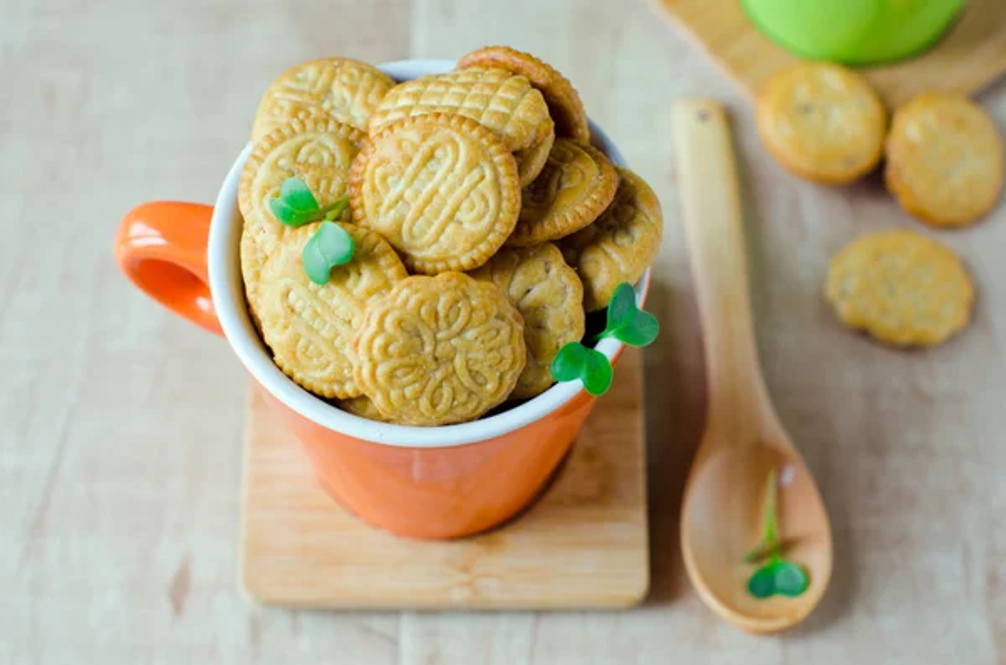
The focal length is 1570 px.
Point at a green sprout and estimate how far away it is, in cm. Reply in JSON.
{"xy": [772, 551], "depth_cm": 40.0}
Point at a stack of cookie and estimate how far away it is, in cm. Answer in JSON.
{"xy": [438, 231], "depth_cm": 29.9}
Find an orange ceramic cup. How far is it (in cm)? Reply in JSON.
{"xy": [337, 438], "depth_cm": 31.4}
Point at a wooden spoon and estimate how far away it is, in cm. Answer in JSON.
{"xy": [735, 406], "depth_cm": 41.2}
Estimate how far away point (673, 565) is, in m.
0.40
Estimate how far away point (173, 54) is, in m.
0.49
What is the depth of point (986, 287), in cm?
45.3
